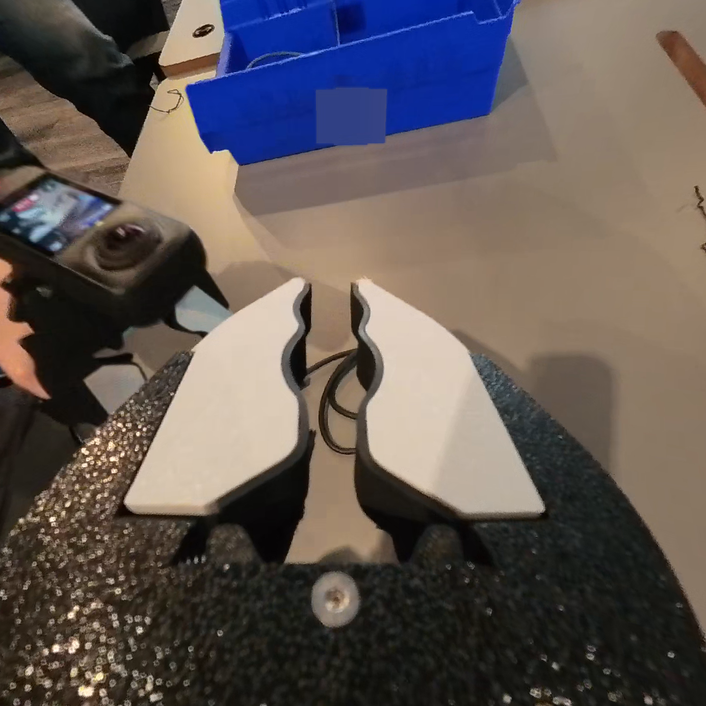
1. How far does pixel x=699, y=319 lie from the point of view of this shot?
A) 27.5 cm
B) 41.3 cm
A)
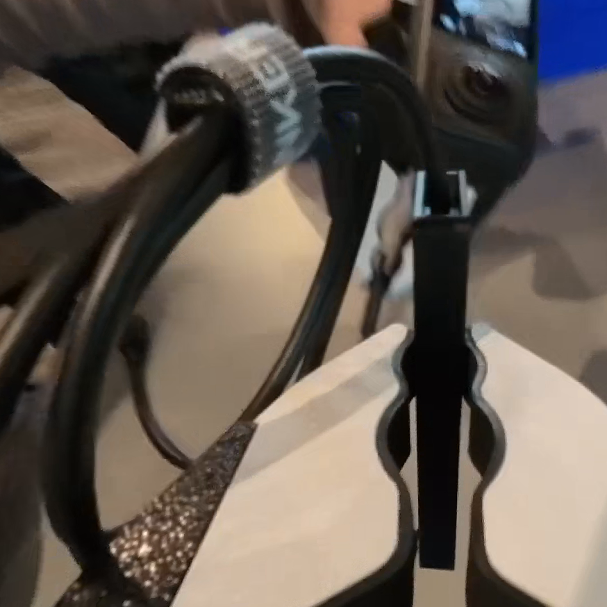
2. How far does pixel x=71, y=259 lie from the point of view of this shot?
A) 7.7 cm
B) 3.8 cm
A)
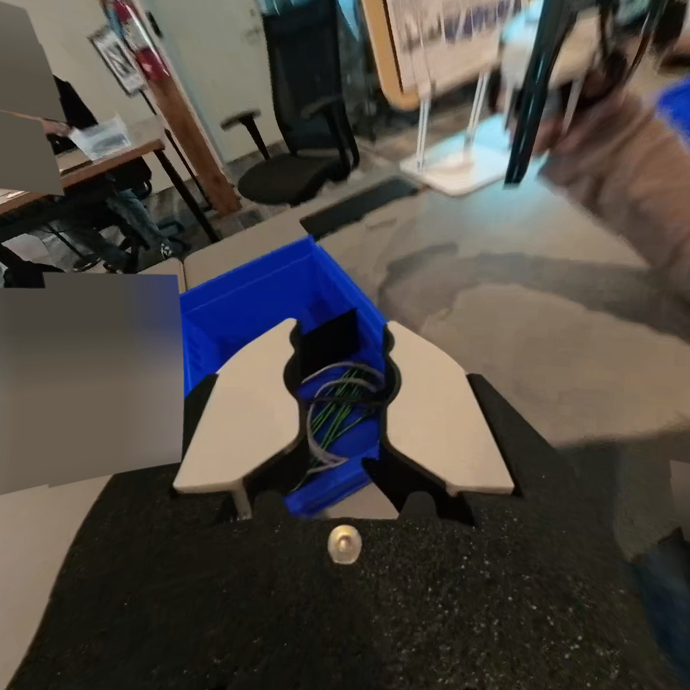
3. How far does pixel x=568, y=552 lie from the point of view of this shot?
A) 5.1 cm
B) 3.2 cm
A)
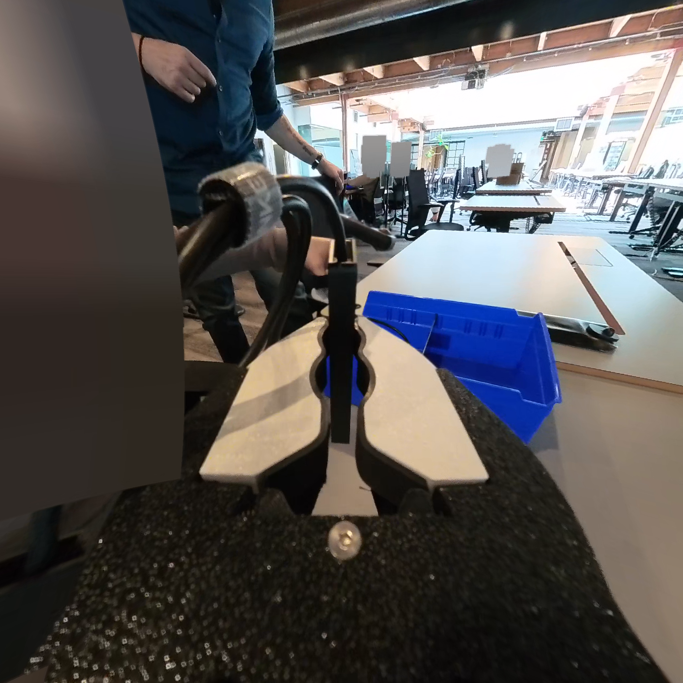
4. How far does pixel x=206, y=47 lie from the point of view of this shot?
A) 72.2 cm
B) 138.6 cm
A)
